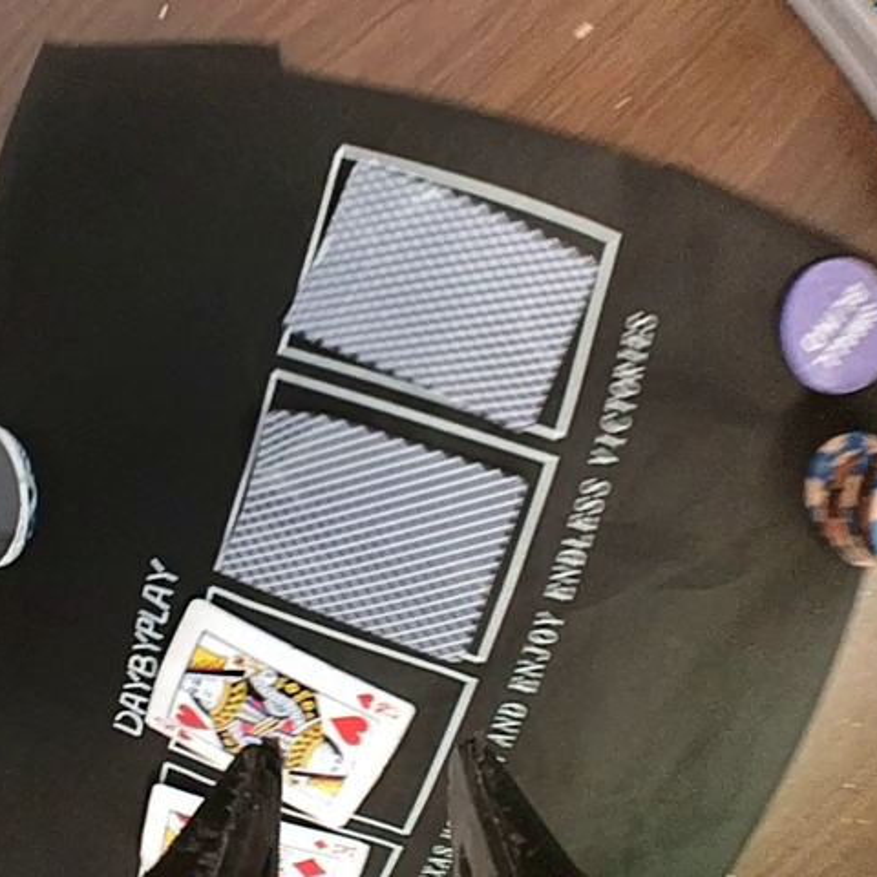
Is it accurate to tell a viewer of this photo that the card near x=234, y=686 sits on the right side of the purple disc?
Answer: no
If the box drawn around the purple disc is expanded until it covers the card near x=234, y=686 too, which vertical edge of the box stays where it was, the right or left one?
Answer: right
